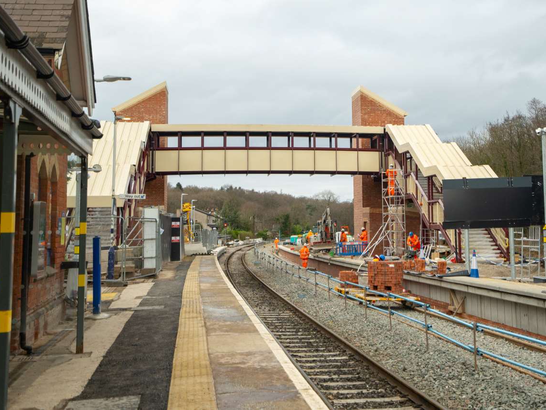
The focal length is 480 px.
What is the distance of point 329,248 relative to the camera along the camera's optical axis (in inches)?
1348

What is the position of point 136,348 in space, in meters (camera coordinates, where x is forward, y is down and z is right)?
(8.25, 2.43, -2.33)

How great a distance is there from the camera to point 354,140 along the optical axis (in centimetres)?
3633

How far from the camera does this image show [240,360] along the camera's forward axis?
7355mm

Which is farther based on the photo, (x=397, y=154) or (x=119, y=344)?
(x=397, y=154)

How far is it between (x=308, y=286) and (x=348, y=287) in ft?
7.93

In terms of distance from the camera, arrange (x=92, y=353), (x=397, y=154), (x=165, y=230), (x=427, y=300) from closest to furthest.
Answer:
(x=92, y=353)
(x=427, y=300)
(x=165, y=230)
(x=397, y=154)

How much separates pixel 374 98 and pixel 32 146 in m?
30.0

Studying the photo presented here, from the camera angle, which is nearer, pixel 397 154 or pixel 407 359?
pixel 407 359

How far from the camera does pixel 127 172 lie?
26383 millimetres

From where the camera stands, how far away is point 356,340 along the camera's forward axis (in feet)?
34.3

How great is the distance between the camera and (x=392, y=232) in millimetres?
33181

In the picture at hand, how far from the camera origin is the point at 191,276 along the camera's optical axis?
21.2m

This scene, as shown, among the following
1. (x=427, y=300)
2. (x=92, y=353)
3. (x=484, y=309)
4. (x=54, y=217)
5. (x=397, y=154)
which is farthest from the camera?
(x=397, y=154)

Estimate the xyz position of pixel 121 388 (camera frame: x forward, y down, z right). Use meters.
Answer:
(6.11, 2.30, -1.91)

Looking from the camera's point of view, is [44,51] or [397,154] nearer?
[44,51]

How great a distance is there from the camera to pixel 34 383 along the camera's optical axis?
6368 mm

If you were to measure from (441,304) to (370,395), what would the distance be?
11.2 meters

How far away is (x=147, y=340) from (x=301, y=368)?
122 inches

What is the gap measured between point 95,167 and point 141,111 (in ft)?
71.1

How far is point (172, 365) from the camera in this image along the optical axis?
706 cm

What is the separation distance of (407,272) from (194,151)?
17798mm

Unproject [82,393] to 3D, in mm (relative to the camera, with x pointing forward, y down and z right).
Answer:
(5920, 2300, -2317)
